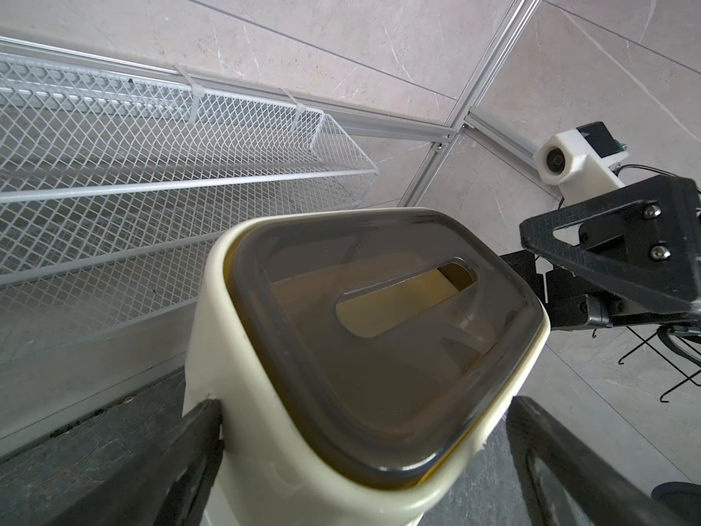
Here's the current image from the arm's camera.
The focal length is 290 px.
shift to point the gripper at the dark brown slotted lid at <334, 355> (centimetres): 1.1 to the left, then 1.4 up
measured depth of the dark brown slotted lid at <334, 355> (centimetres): 9.9
